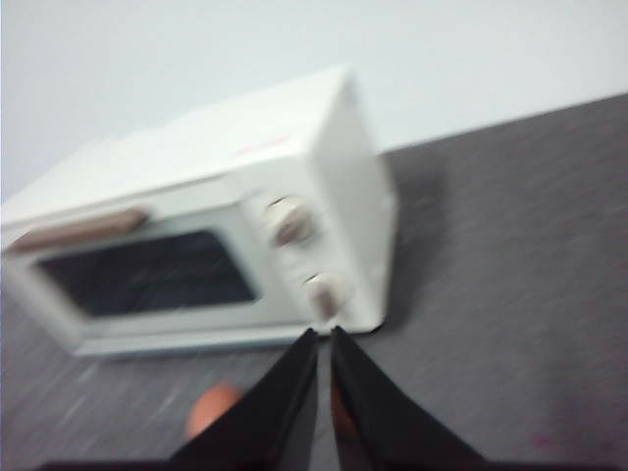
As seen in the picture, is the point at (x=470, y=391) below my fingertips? Yes.
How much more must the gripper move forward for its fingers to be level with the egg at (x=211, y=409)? 17.9 cm.
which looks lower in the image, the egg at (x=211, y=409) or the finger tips The egg at (x=211, y=409).
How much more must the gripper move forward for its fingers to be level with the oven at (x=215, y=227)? 23.0 cm.
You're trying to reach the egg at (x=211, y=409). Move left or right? Left.
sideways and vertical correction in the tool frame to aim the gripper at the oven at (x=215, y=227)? Left: 8.6 cm; down: 5.1 cm.
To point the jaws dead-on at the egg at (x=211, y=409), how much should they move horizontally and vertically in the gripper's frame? Left: 9.0 cm; down: 19.0 cm.
